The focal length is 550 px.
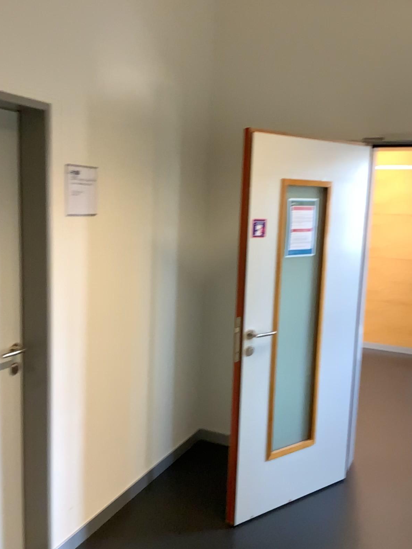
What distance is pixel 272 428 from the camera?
9.96 feet

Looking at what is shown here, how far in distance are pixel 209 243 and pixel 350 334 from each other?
1.08 m

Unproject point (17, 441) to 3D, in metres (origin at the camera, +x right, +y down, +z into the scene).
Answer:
(-0.82, 0.73, 2.39)

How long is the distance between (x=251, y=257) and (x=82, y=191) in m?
0.85

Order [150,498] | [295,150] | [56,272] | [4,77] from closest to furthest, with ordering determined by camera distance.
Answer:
1. [4,77]
2. [56,272]
3. [295,150]
4. [150,498]

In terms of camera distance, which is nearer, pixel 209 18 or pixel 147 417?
pixel 147 417

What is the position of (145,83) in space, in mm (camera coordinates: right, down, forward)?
(-314, -986, 2861)

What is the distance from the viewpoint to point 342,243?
3104mm

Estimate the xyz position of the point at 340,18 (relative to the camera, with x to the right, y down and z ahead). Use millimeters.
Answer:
(767, -1471, 3221)

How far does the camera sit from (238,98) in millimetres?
3520

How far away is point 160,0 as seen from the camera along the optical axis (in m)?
2.92

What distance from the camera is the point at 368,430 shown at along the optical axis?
164 inches

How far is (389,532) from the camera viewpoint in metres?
2.86

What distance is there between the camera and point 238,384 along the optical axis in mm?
2804

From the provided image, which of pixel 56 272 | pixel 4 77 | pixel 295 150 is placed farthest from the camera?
pixel 295 150

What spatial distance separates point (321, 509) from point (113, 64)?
255 cm

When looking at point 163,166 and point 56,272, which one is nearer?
point 56,272

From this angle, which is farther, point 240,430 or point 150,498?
point 150,498

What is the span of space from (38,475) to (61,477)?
124 mm

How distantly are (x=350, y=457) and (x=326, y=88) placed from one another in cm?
227

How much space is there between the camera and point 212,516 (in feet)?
9.60

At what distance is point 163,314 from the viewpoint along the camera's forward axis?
10.8 feet

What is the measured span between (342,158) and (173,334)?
1.43m
